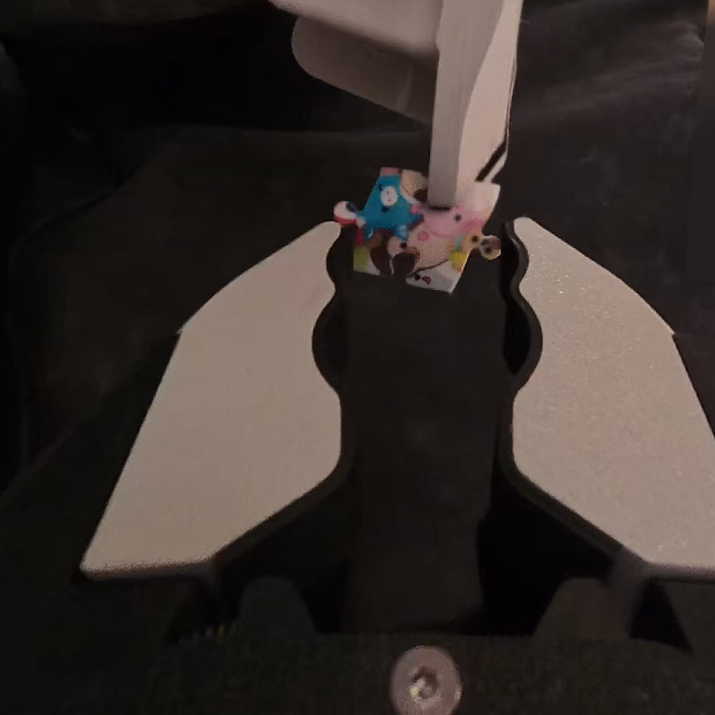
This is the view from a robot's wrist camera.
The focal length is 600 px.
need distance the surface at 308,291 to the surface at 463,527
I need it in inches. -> 8 inches.
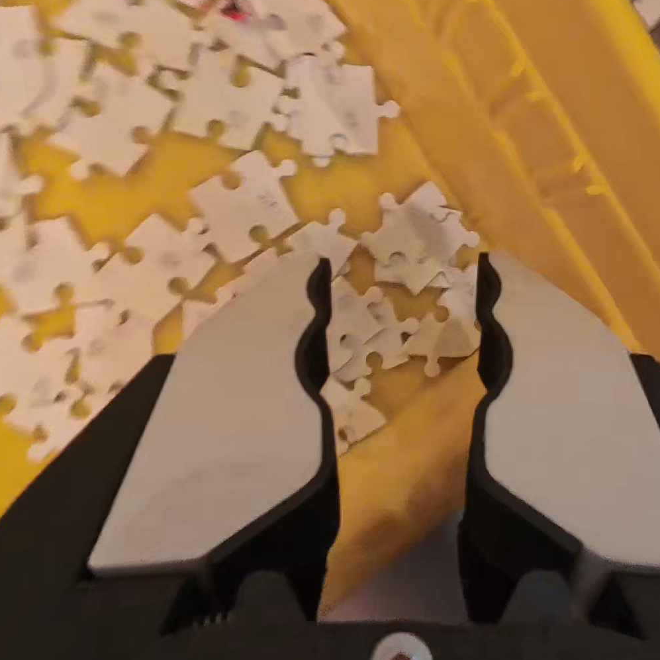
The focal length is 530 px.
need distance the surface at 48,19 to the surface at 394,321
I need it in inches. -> 5 inches.
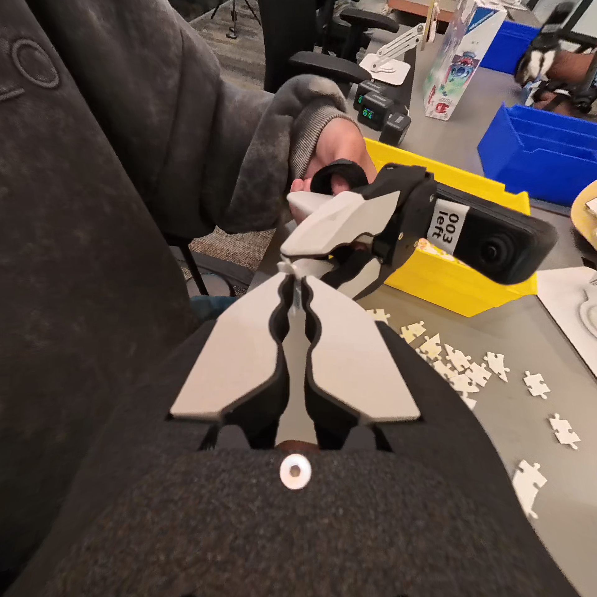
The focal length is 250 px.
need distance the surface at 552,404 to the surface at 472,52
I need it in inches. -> 32 inches.
